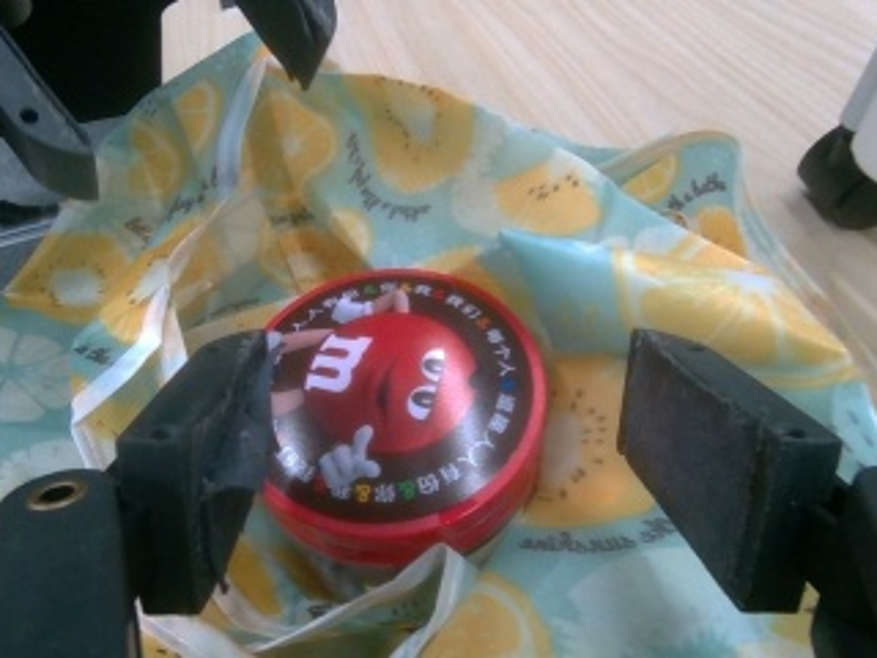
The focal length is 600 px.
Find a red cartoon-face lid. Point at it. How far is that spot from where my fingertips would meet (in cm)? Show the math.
Where the fingertips would meet: at (441, 363), depth ≈ 11.2 cm
Red cartoon-face lid: at (393, 363), depth ≈ 11.9 cm
Ahead = object depth - fingertip depth = 11.9 - 11.2 = 0.7 cm
Right of the fingertips ≈ -0.9 cm
Down from the fingertips ≈ 0.0 cm
Total distance = √(ahead² + right² + down²) = √(0.7² + (-0.9)² + 0.0²) = 1.1 cm
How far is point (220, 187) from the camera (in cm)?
18.8
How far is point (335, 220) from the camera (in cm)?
18.7
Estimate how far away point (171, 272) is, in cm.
17.0
